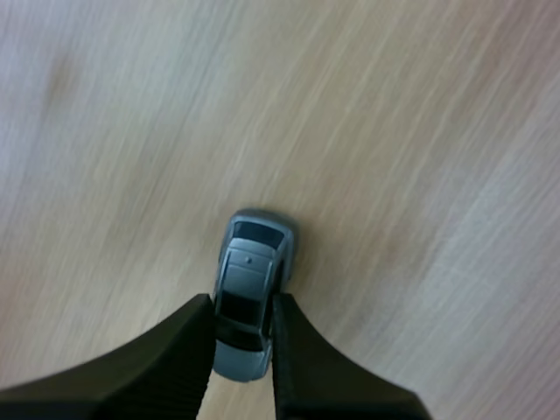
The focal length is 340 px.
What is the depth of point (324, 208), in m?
0.127
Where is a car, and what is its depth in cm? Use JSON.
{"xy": [259, 245], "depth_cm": 11.4}
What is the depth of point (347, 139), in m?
0.120
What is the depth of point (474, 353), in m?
0.131
